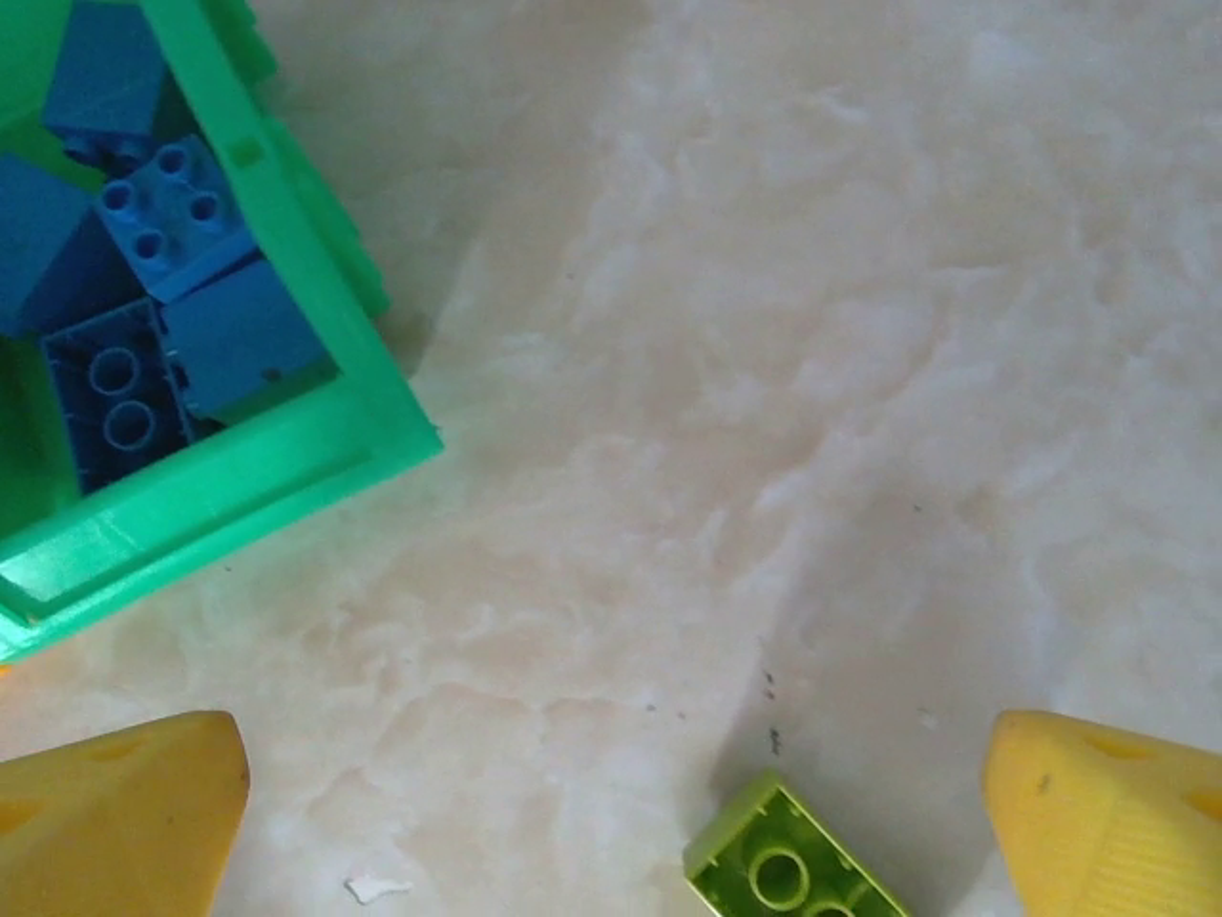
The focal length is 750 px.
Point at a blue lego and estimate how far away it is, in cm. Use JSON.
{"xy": [172, 214], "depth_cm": 18.6}
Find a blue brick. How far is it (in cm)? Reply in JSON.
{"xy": [239, 339], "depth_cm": 18.6}
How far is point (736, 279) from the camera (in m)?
0.219
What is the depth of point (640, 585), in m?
0.206
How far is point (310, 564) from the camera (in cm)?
21.3
